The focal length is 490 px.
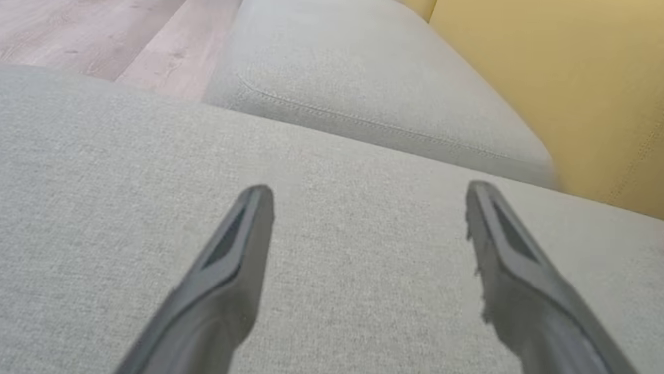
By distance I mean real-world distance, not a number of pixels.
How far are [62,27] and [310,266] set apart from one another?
1505mm

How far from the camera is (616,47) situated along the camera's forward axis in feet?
2.47

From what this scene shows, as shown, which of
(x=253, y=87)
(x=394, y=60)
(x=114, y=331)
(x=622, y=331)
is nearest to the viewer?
(x=114, y=331)

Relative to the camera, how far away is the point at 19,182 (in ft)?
1.01

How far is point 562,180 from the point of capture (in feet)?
2.70

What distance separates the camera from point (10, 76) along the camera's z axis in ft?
1.45

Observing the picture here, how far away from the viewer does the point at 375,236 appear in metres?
0.35

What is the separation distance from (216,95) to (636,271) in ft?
1.81

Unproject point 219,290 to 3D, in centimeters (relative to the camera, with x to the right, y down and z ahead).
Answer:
(-1.8, 1.6, 8.0)

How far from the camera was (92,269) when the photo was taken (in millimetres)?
265

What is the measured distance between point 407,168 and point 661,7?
0.55 meters

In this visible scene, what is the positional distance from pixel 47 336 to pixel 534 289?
0.742ft

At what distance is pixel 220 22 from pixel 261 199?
6.728ft

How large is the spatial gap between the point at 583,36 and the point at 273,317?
32.51 inches

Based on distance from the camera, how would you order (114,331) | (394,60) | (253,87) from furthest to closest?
(394,60) > (253,87) > (114,331)

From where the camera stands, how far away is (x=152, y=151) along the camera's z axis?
1.231ft

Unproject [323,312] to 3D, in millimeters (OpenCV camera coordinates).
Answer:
(-4, 70, 281)

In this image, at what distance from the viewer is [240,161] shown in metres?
0.39

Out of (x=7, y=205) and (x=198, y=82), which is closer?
(x=7, y=205)

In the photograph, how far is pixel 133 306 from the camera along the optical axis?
0.25m

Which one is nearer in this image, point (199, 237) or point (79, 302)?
point (79, 302)

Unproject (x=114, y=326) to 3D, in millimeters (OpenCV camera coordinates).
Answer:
(-102, 66, 241)

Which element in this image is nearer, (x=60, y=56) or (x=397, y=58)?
(x=397, y=58)
